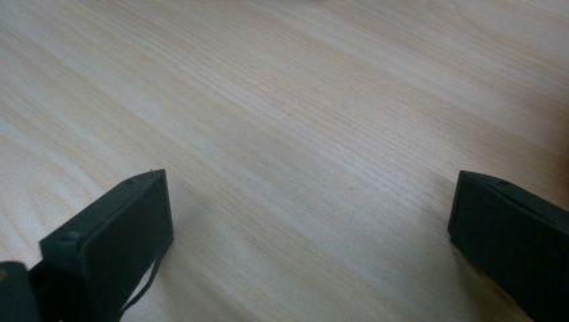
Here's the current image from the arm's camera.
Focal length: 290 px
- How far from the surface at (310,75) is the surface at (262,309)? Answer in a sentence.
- I get 94 mm.
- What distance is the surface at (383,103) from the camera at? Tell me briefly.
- 123 mm.
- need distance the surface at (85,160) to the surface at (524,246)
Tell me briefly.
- Roughly 138 mm in a straight line.
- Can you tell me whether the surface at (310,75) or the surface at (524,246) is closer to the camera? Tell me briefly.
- Looks like the surface at (524,246).
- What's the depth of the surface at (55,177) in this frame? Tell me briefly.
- Roughly 108 mm.
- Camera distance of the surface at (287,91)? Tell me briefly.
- Around 126 mm.
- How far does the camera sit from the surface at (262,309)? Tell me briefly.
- Around 88 mm.
